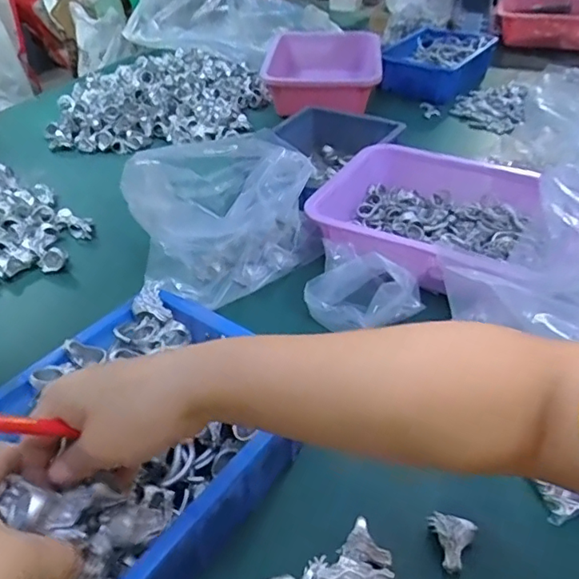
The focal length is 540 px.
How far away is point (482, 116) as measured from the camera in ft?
3.146

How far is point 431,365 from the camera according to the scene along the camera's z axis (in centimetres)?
28.4

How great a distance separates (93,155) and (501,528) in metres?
0.844

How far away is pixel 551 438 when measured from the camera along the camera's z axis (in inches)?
10.63

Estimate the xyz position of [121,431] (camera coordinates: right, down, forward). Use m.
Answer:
(-0.087, 0.073, 0.279)

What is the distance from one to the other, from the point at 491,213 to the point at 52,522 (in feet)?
1.914

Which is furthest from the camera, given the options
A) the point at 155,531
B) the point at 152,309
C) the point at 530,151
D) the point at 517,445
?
the point at 530,151

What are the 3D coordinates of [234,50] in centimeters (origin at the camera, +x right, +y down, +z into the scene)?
(-12.3, -53.5, 120.9)

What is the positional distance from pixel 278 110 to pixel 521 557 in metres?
0.895

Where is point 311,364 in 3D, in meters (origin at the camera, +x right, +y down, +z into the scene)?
(0.012, 0.040, 0.289)

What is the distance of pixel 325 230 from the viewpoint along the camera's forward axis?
635mm

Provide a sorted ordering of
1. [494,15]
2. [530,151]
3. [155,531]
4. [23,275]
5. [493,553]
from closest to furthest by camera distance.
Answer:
[155,531] < [493,553] < [23,275] < [530,151] < [494,15]

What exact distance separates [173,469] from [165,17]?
3.983ft

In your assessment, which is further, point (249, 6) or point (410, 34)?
point (249, 6)

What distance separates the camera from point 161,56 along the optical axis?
1.225 metres

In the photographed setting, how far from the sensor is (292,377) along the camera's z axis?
0.941 ft

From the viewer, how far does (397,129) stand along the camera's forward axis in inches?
32.67

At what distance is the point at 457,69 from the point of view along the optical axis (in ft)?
3.372

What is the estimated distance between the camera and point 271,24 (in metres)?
1.356

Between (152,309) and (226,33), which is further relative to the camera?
(226,33)

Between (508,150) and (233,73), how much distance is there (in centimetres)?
61.8

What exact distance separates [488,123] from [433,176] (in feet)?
1.008

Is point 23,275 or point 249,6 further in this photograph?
point 249,6
